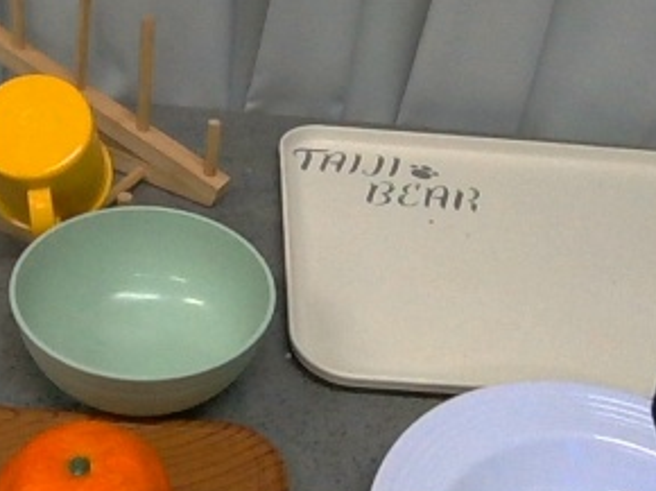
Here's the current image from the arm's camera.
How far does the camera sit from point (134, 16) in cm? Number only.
69.3
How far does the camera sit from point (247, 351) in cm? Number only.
43.6
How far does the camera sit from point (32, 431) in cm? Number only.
42.7
